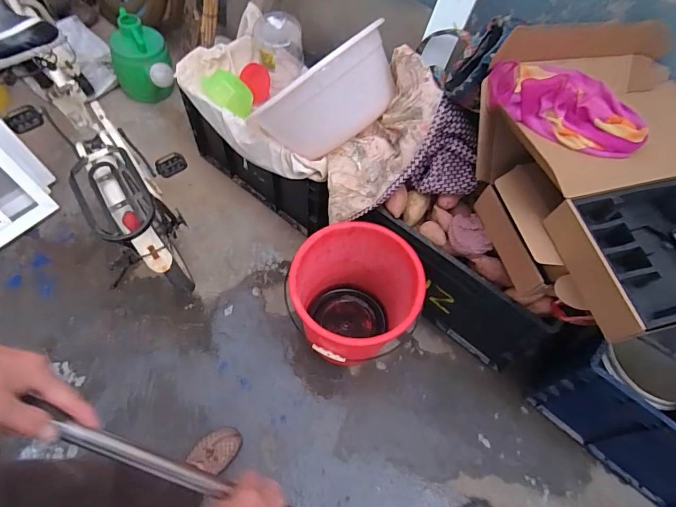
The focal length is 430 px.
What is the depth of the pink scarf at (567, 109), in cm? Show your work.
Edge pixels: (491, 71), (645, 143)
Physical size ≈ 35.8 cm
Apparent size = √((645 - 491)² + (143 - 71)²) = 170 px
Depth = focal length × physical size / apparent size = 430 × 35.8 / 170 = 90.6 cm
